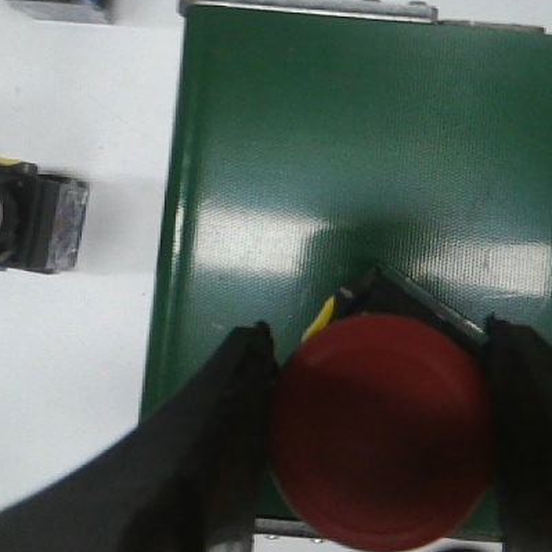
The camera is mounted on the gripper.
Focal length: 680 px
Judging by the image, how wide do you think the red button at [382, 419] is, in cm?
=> 4
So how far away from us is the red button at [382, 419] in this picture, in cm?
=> 11
